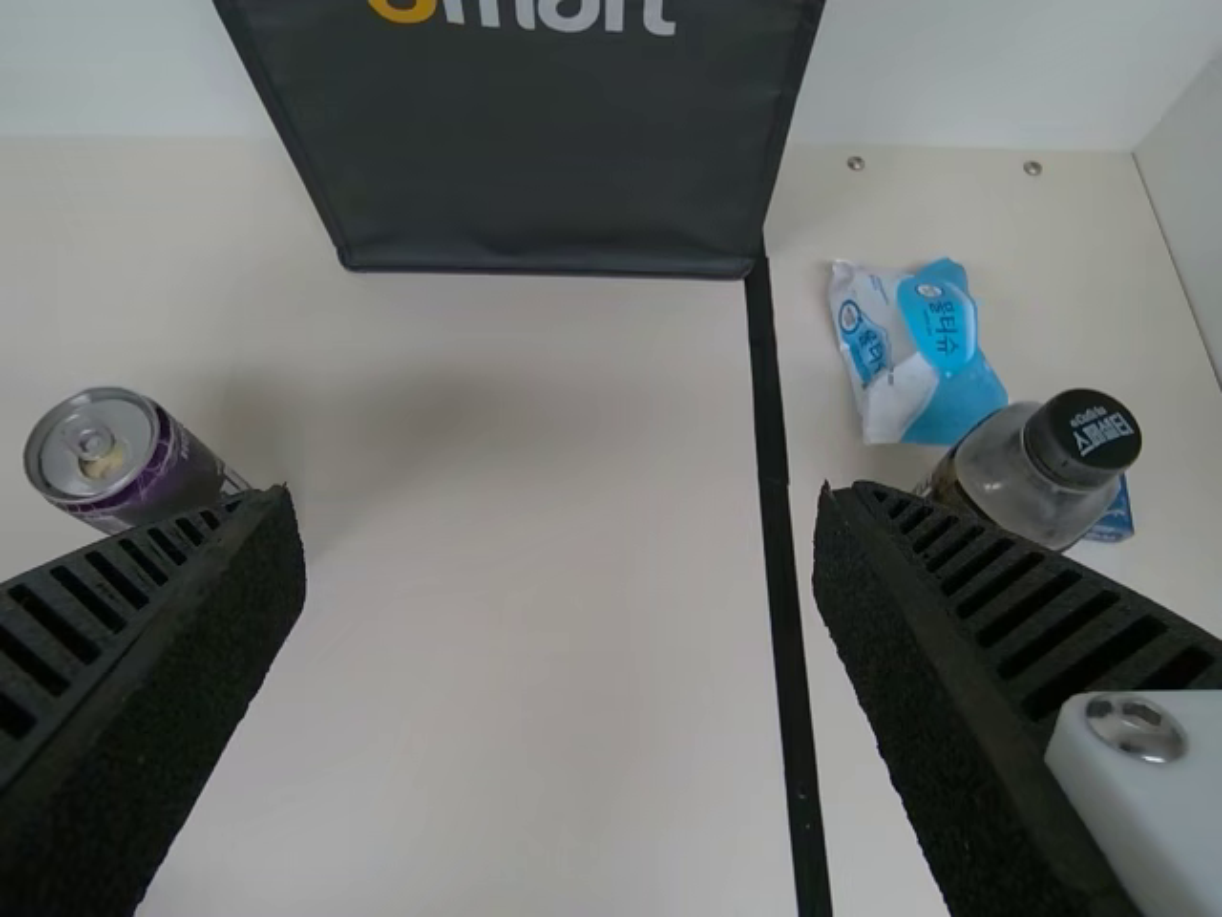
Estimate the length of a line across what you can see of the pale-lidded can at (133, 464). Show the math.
Real size: about 5.3 cm
Endpoints: (85, 520), (174, 418)
Apparent size = sqrt((174 - 85)^2 + (520 - 418)^2) = 135 px
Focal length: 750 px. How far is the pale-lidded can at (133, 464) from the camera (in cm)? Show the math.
Depth = focal length * real size / apparent size = 750 * 5.3 / 135 = 29.4 cm
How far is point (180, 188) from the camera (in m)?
0.563
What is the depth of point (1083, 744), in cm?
6.0
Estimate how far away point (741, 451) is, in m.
0.479
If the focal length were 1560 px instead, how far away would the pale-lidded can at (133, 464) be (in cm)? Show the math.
Depth = focal length * real size / apparent size = 1560 * 5.3 / 135 = 61.2 cm
